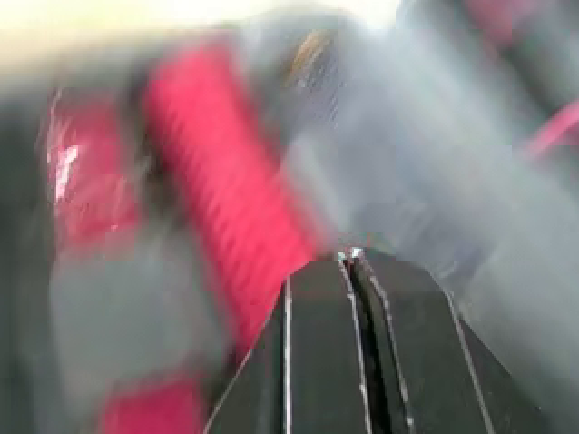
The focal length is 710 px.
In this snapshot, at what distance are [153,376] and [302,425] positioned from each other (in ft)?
0.211

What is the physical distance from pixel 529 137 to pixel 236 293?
68mm

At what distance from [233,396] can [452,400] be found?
0.020 meters

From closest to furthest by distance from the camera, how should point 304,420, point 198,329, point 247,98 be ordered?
point 304,420
point 198,329
point 247,98

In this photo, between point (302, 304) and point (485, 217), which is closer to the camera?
point (302, 304)

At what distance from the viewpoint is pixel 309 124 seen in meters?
0.161

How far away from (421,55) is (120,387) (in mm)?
99

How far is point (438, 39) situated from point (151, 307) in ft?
0.301

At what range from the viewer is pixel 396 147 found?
15.0 cm

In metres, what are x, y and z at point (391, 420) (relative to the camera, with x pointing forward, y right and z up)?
(0.062, 0.009, -0.018)

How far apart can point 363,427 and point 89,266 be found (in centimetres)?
8.8

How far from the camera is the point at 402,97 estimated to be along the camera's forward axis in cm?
15.6

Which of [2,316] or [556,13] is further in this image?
[556,13]

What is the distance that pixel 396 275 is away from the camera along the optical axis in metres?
0.083

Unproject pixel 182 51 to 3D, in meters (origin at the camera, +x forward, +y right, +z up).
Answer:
(0.171, -0.026, 0.039)

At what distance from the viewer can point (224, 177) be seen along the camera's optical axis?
14.2cm

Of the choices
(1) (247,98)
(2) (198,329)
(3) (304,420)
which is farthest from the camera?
(1) (247,98)

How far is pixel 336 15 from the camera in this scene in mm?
171

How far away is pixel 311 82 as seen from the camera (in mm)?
167

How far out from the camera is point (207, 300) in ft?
0.427

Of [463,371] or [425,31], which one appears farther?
[425,31]

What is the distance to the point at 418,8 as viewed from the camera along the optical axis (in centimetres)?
17.4

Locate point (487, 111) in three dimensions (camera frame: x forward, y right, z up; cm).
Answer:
(15.0, 4.2, 2.2)
